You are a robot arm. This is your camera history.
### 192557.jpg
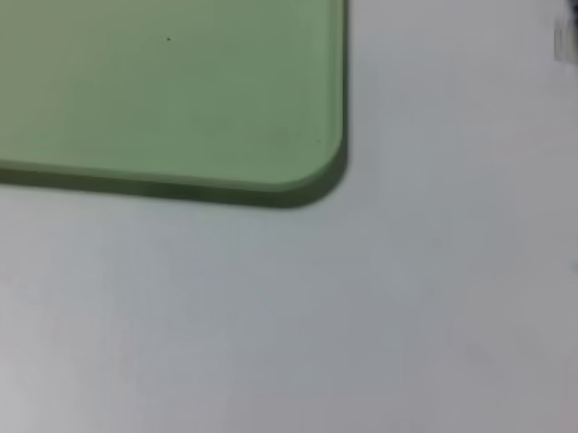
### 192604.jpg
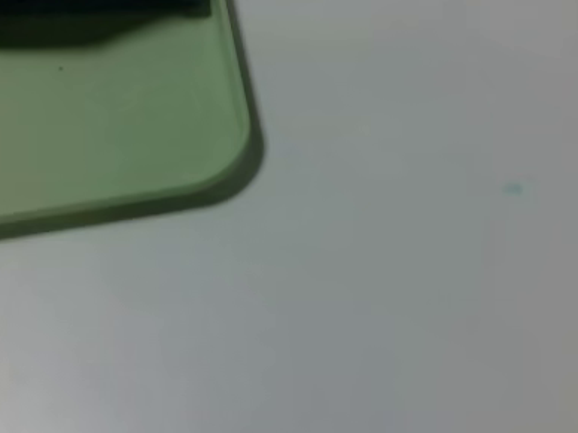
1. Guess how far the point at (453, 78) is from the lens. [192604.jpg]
369 mm.
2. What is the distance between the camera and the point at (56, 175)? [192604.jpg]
342 mm.
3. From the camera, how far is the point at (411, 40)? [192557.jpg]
475 mm.
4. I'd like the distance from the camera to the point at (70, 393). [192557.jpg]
352 mm.
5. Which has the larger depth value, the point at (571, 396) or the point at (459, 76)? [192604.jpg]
The point at (459, 76).
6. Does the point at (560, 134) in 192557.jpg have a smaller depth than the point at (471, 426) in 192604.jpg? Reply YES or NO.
NO.
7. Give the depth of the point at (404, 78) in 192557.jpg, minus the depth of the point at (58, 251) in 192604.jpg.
137 mm.
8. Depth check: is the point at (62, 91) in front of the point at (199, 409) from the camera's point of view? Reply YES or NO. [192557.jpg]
NO.
